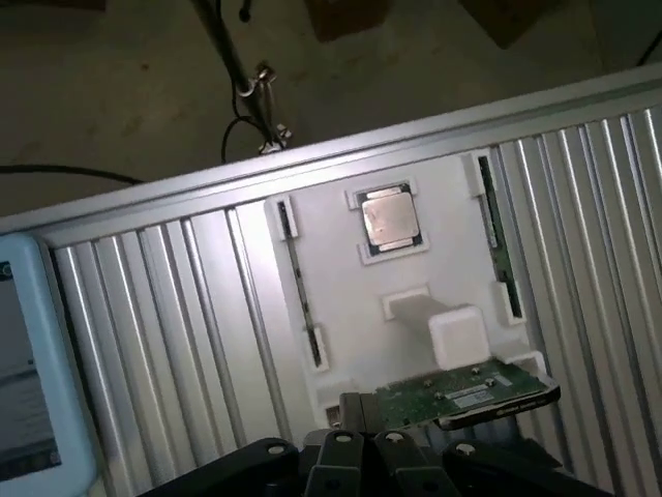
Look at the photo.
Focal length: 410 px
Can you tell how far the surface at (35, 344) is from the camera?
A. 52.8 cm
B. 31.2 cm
B
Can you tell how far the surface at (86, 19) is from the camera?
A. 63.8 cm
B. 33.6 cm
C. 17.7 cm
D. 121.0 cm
D
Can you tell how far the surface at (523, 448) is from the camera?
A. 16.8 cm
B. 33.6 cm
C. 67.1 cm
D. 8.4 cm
B
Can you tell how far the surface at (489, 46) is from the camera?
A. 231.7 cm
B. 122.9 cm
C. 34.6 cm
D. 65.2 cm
B
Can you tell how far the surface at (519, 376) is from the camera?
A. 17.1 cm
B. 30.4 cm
B
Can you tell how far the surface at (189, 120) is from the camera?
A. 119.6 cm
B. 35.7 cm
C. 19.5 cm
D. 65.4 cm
A
